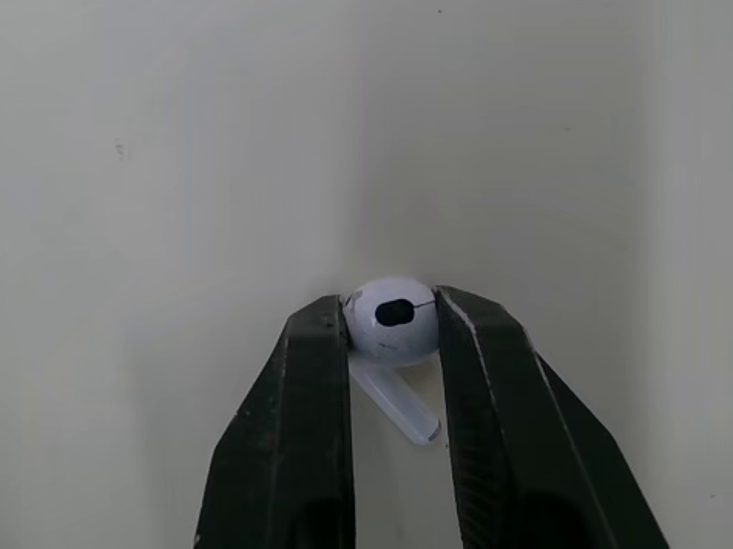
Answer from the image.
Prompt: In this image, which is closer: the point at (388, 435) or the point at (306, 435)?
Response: the point at (306, 435)

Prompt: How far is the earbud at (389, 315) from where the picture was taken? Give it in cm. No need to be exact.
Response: roughly 9 cm

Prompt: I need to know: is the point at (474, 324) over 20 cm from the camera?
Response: no

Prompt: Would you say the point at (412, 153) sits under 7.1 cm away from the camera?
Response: no

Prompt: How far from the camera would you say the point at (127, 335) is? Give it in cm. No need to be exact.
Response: roughly 11 cm

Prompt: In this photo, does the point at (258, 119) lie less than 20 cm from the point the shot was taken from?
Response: yes

